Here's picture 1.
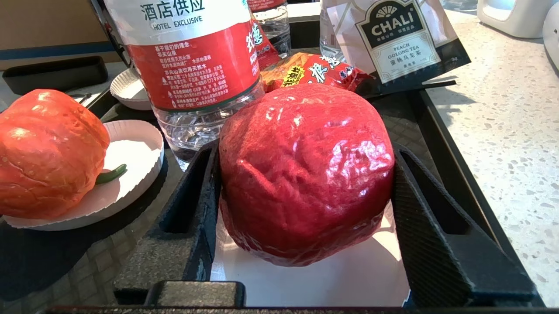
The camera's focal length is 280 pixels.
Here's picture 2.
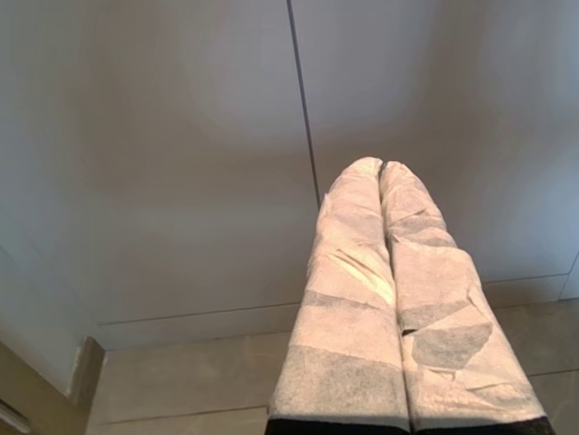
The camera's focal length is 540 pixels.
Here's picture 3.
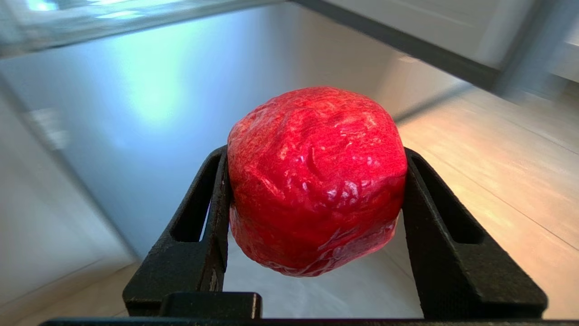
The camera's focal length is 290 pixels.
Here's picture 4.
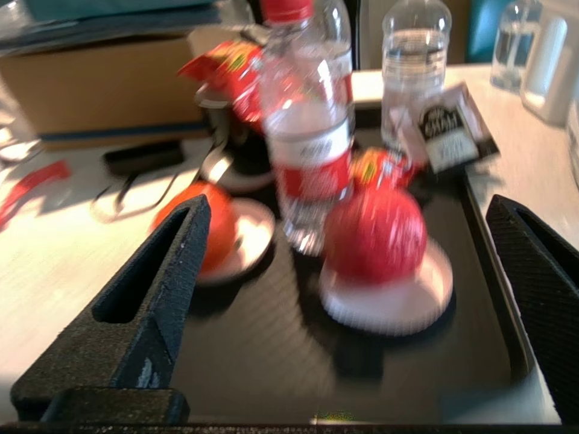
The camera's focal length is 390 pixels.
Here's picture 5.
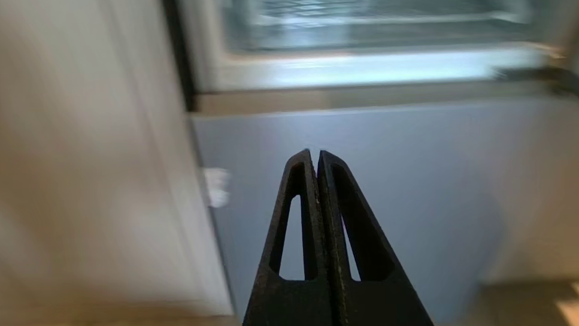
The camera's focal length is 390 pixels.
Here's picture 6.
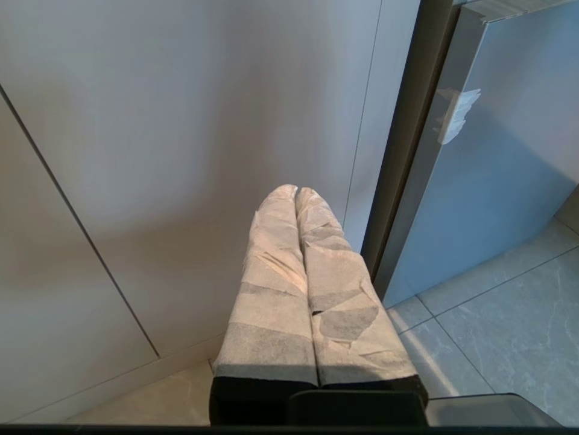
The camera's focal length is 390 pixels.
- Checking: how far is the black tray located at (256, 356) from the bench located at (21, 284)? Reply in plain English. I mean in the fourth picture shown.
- Best guess: 26.3 centimeters.
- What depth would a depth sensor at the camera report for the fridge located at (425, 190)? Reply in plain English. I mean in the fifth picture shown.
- About 72.3 centimeters.
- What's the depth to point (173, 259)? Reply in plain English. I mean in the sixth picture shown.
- About 68.5 centimeters from the camera.
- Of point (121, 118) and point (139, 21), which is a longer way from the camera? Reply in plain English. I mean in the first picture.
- Point (121, 118), it's more distant.
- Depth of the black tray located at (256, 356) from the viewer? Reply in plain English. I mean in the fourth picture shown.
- Roughly 30.7 centimeters.
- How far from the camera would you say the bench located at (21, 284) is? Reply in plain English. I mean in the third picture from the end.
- 41.0 centimeters.
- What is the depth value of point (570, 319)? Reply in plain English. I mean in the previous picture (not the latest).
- Its depth is about 113.8 centimeters.
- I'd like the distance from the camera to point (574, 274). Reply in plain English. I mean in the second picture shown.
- About 102.4 centimeters.
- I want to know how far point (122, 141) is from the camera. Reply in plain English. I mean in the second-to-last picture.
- Roughly 69.6 centimeters from the viewpoint.
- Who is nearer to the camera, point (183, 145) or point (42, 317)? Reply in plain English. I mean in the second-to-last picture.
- Should be point (183, 145).
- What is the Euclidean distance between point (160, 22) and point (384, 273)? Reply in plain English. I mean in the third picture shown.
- approx 102.0 centimeters
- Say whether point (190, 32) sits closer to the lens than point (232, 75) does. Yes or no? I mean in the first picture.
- Yes.
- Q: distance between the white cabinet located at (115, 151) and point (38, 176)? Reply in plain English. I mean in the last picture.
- Just about 9.4 centimeters.
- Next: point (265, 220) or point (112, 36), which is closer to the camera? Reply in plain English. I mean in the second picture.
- Looks like point (112, 36).
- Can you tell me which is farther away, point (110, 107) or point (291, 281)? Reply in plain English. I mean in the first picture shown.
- Point (110, 107), by depth.
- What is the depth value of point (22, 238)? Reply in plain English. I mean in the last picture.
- I'd say 50.6 centimeters.
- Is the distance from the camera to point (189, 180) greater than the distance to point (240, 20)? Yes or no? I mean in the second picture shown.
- Yes.
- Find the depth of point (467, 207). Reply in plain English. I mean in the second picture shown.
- Roughly 84.8 centimeters.
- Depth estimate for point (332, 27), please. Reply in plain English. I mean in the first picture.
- It's about 29.1 centimeters away.
